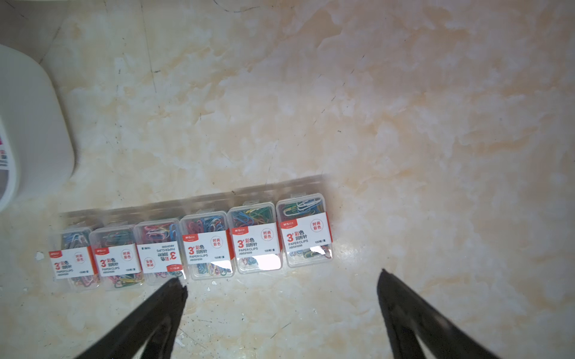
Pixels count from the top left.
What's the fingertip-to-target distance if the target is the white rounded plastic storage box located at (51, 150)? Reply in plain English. 271 mm from the fingertips.
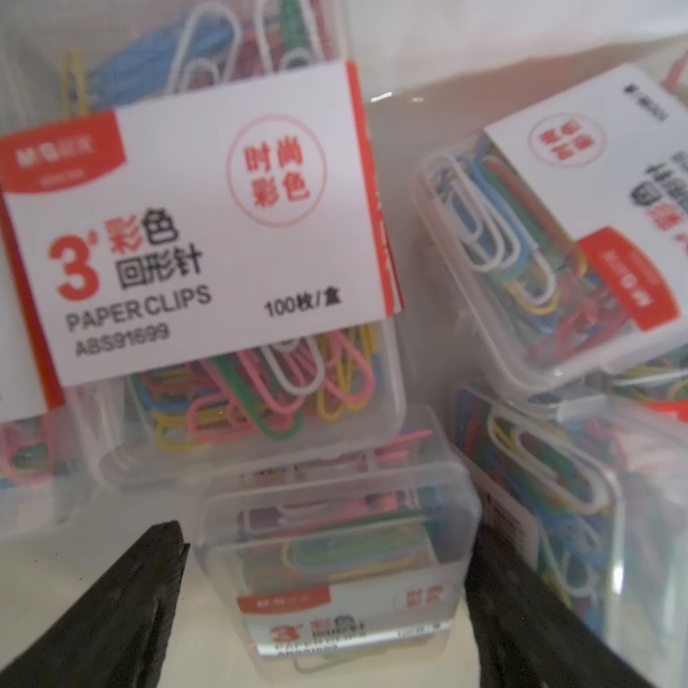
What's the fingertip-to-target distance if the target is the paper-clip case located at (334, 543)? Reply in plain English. 29 mm from the fingertips.
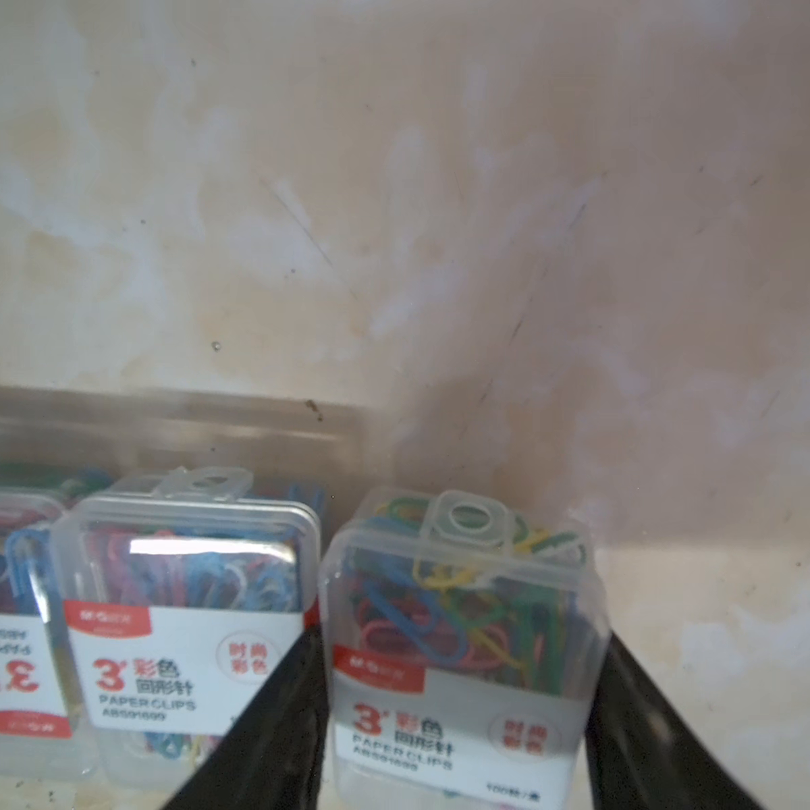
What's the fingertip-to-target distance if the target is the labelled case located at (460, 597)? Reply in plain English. 24 mm from the fingertips.
